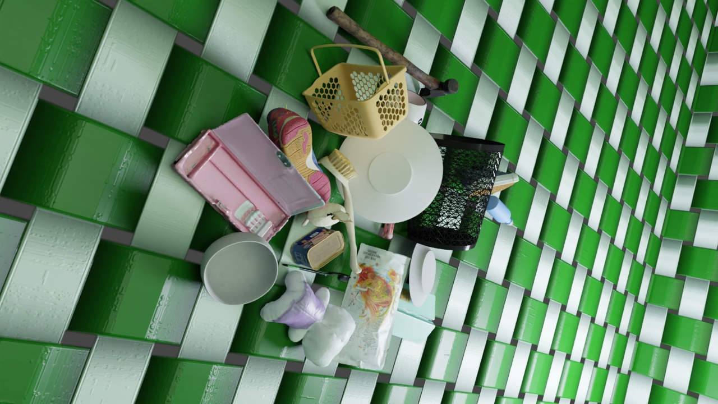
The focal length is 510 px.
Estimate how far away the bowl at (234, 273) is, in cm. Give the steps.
Opposite edges: (200, 268), (278, 268)
True size ≈ 13.8 cm
Apparent size = 278 − 200 = 78 px
Depth = focal length × true size / apparent size = 510 × 13.8 / 78 = 90.2 cm
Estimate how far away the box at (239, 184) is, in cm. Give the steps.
Opposite edges: (201, 132), (284, 224)
True size ≈ 22.1 cm
Apparent size = √((284 − 201)² + (224 − 132)²) = 124 px
Depth = focal length × true size / apparent size = 510 × 22.1 / 124 = 90.9 cm
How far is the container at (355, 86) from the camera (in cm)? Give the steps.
Opposite edges: (302, 93), (407, 92)
True size ≈ 20.0 cm
Apparent size = √((407 − 302)² + (93 − 92)²) = 105 px
Depth = focal length × true size / apparent size = 510 × 20.0 / 105 = 97.1 cm
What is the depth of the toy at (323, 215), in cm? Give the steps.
Opposite edges: (302, 224), (347, 212)
True size ≈ 9.2 cm
Apparent size = √((347 − 302)² + (224 − 212)²) = 47 px
Depth = focal length × true size / apparent size = 510 × 9.2 / 47 = 99.8 cm
